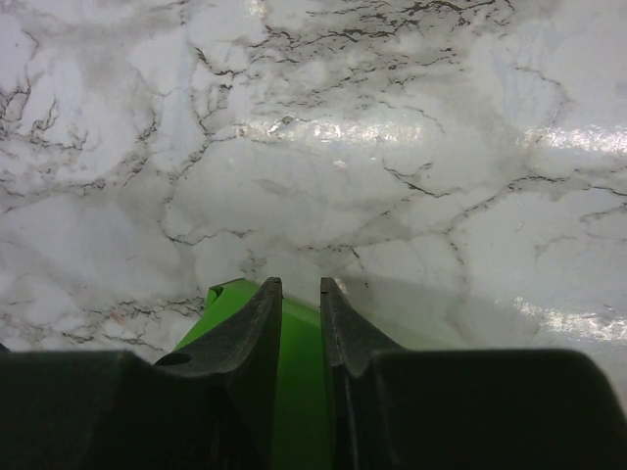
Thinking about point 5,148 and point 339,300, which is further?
point 5,148

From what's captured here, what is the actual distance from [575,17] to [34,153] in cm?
29.3

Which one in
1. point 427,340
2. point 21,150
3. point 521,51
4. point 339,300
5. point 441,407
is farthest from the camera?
point 21,150

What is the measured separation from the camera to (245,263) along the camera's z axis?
19.5 centimetres

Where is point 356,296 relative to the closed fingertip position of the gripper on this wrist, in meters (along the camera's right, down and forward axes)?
(0.024, 0.007, 0.026)

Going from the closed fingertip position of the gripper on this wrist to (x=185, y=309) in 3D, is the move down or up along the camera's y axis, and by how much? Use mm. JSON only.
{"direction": "down", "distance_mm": 21}

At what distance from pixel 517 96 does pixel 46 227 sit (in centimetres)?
27.6

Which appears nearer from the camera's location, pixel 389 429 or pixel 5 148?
pixel 389 429

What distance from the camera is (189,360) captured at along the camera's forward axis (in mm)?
75

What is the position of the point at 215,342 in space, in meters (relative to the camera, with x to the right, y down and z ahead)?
(-0.023, 0.024, 0.087)

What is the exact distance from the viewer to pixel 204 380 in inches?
2.19

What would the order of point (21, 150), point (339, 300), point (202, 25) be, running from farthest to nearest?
point (21, 150) > point (202, 25) > point (339, 300)

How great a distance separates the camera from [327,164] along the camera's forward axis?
172 millimetres

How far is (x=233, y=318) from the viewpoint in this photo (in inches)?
4.08

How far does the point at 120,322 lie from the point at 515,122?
9.24 inches

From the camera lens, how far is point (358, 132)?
165 millimetres

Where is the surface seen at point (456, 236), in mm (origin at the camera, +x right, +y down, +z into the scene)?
(57, 0, 156)

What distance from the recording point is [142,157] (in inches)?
8.29

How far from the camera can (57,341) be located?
0.851 feet

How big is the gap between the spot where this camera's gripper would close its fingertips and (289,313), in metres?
0.02

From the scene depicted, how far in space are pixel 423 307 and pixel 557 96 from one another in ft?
0.31

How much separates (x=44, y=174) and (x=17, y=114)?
0.04 m

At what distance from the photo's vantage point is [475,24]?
14.3 cm

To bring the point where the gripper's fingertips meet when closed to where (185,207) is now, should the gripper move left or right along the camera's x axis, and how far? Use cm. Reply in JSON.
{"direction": "left", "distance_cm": 6.3}

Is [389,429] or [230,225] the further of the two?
[230,225]

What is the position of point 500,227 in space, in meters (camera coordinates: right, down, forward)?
(0.072, -0.004, 0.149)

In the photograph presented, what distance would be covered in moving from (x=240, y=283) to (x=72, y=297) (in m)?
0.14
